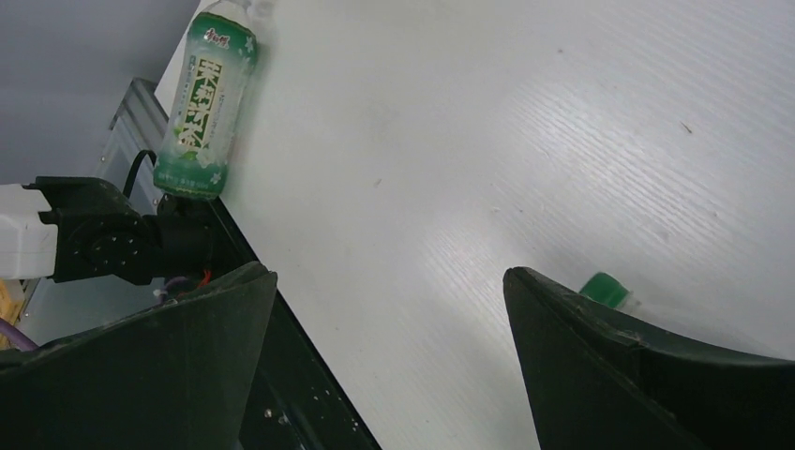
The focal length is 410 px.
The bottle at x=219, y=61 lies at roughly 38 cm from the camera.
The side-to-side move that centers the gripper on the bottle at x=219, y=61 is 16 cm to the left.
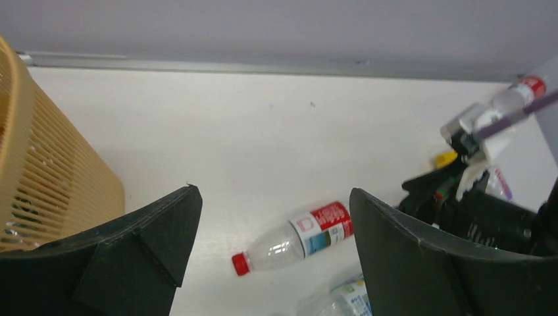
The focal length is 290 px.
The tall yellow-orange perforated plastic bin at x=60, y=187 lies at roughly 24 cm from the camera.
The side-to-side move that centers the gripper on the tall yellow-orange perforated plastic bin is 19 cm to the left.
